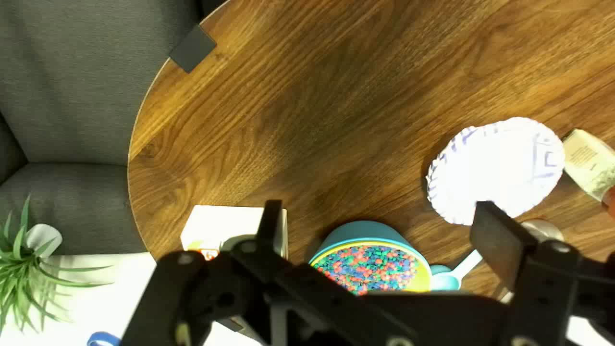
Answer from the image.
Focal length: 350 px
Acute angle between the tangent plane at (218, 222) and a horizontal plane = 90°
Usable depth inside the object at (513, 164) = 2.9 cm
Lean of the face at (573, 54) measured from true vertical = 90°
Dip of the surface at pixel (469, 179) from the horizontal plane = 21°
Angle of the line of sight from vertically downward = 37°
